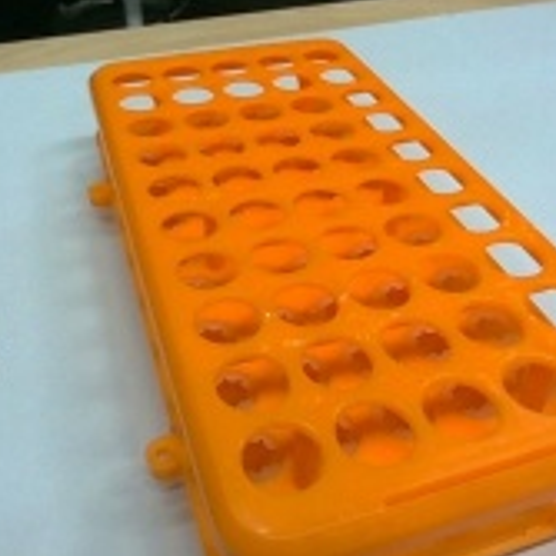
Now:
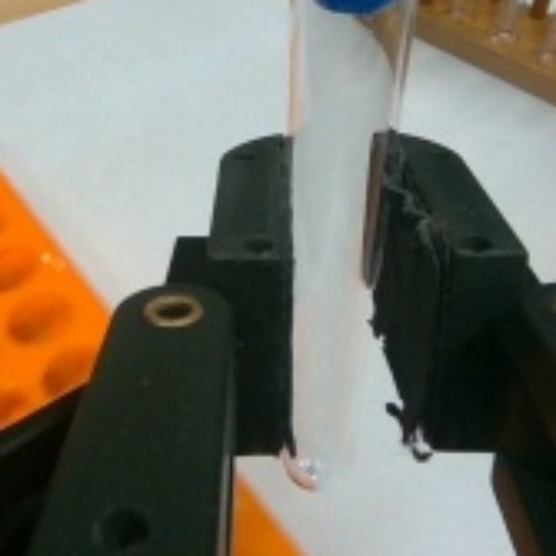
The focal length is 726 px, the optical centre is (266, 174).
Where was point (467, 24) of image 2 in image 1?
out of view
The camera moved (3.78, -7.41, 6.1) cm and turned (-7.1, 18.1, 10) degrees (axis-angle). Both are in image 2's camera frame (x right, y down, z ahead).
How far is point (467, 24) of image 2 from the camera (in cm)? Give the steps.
In image 1: out of view, so can't triangulate
Depth by eye: about 42.3 cm
